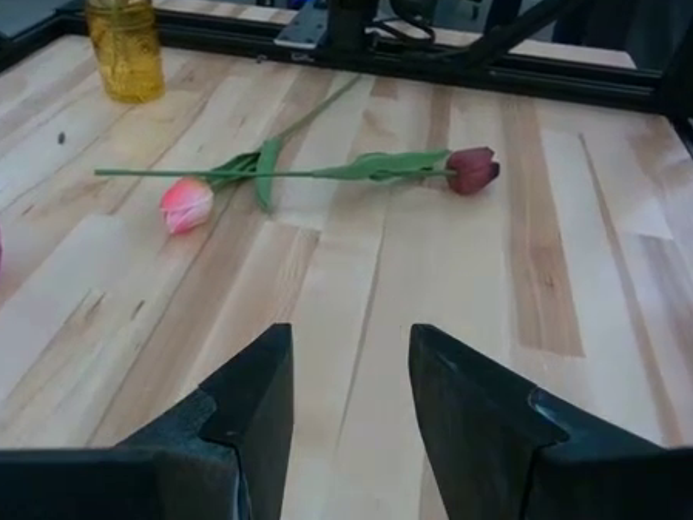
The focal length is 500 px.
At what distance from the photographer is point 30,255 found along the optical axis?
0.327 meters

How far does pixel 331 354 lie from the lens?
293 mm

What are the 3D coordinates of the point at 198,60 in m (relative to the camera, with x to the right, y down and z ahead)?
(-0.177, -0.237, 0.582)

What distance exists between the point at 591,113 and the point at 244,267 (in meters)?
0.432

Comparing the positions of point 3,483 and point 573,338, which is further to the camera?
point 573,338

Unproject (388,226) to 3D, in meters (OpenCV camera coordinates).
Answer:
(0.031, -0.026, 0.386)

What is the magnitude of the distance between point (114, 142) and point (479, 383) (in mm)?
448

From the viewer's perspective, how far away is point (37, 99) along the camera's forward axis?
0.485m

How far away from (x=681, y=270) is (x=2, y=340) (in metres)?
0.457

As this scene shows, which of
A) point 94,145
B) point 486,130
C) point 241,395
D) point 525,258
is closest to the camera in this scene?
point 241,395

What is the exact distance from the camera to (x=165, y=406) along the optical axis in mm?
257

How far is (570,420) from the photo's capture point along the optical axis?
0.220ft

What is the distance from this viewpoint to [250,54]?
59.8cm

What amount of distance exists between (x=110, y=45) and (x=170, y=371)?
13.88 inches

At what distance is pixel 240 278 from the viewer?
0.331m

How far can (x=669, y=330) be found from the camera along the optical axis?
1.096 feet

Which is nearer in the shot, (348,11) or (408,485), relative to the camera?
(408,485)

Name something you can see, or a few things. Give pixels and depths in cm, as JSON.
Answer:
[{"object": "yellow vase", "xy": [124, 42], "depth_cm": 46.2}]
